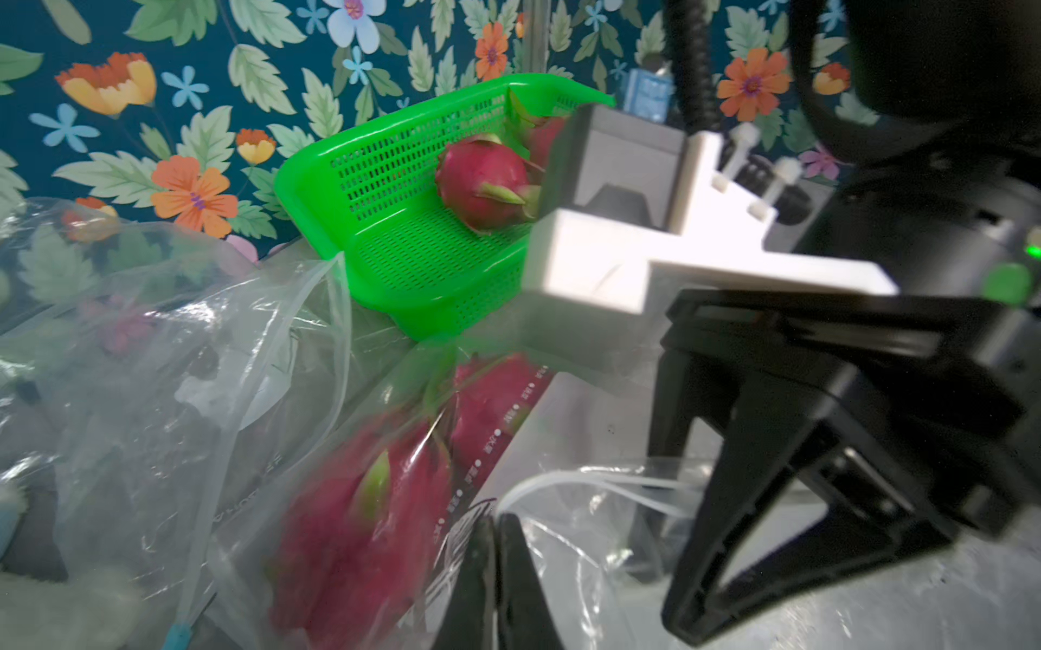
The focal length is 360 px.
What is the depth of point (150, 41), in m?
0.305
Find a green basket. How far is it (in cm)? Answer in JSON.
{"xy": [355, 190], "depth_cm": 42.4}
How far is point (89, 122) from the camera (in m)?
0.297
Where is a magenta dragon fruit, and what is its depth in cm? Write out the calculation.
Pixel: (486, 190)
Opposite edges: (439, 195), (526, 172)
Span in pixels = sqrt((526 - 439)**2 + (195 - 172)**2) = 90 px
Actual span ~ 10.0 cm
Depth = focal length * actual span / span in pixels = 360 * 10.0 / 90 = 40.0 cm
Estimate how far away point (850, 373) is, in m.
0.086
